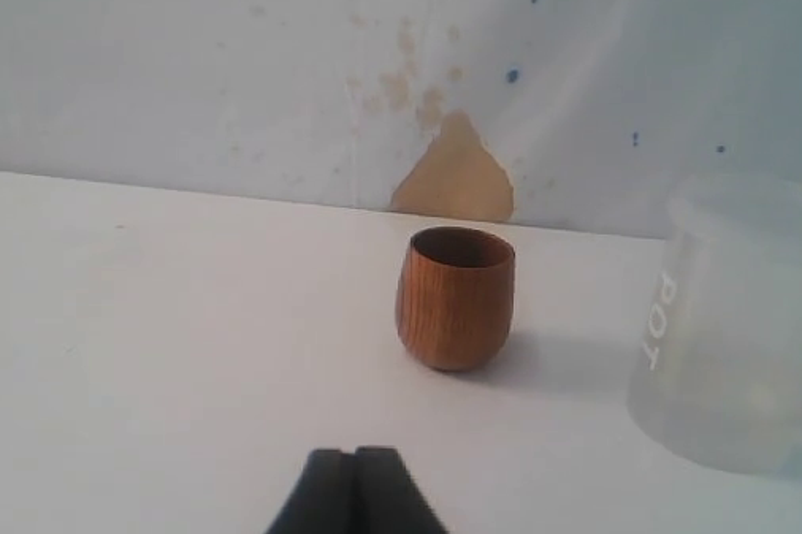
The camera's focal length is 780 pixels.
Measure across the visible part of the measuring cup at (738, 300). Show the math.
Actual size ≈ 16.2 cm
Edge pixels: (738, 175), (738, 471)
Size in pixels = 471 - 175 = 296 px
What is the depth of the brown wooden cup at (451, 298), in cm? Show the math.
Actual size ≈ 7.2 cm
Edge pixels: (397, 296), (512, 301)
Size in pixels = √((512 - 397)² + (301 - 296)²) = 115 px
Distance from the camera = focal length × actual size / size in pixels = 780 × 7.2 / 115 = 48.8 cm
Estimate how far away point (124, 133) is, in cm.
69.2
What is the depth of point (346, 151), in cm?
68.4
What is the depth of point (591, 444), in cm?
43.7
